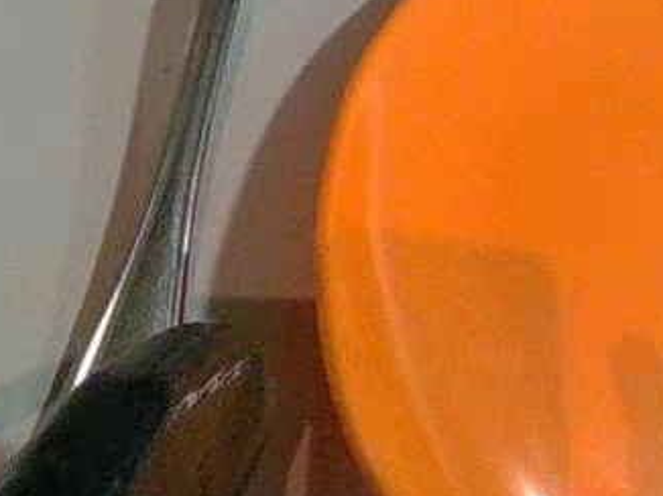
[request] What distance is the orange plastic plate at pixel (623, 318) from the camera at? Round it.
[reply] Approx. 0.17 metres
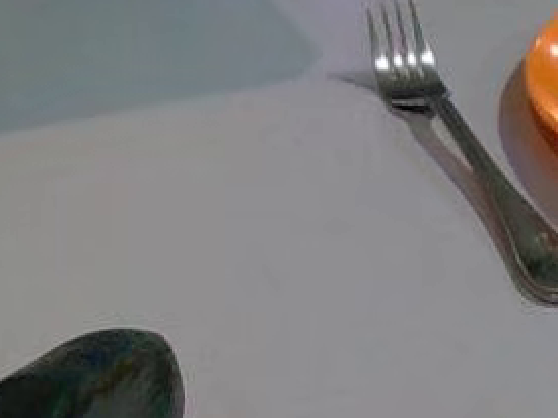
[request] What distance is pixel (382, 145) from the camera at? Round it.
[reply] Approx. 0.28 metres
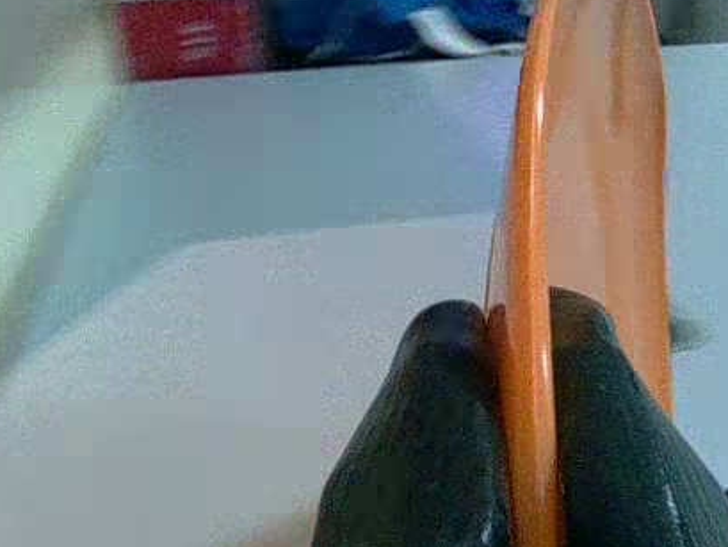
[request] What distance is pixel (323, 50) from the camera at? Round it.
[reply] Approx. 0.99 metres
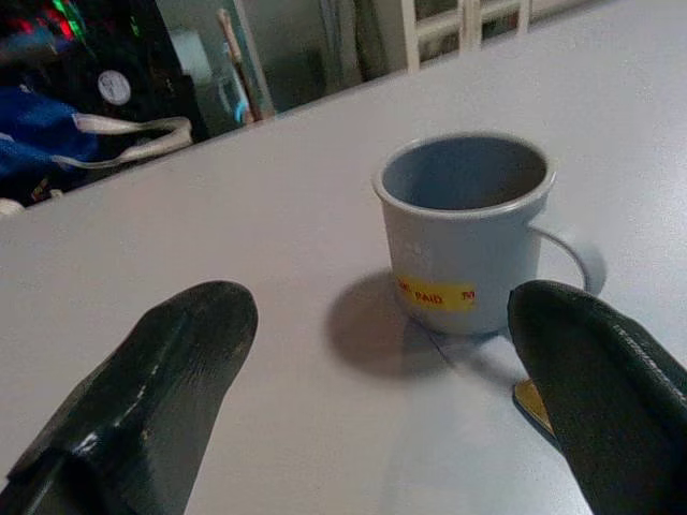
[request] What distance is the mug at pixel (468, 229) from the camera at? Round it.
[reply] Approx. 0.18 metres
